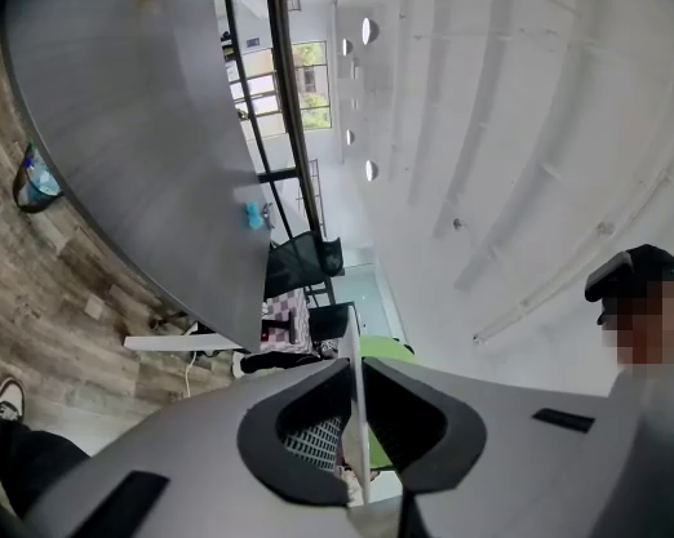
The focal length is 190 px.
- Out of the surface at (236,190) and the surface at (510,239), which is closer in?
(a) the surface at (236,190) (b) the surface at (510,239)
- a
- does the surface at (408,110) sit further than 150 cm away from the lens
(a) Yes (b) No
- a
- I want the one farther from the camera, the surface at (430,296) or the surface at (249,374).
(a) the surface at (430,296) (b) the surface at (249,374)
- a
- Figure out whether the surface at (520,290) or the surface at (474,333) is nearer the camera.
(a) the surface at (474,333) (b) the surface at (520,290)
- b
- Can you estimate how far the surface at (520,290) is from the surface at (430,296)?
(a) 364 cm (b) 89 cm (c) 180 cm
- c
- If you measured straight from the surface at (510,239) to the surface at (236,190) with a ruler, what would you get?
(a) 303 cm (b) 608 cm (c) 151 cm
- a
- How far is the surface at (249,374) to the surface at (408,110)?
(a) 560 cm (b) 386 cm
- a
